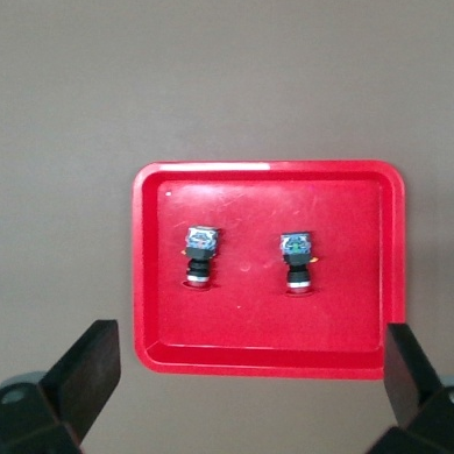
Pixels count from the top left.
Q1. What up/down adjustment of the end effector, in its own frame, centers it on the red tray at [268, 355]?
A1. down 0.195 m

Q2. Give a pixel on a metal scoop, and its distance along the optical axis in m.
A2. no metal scoop in view

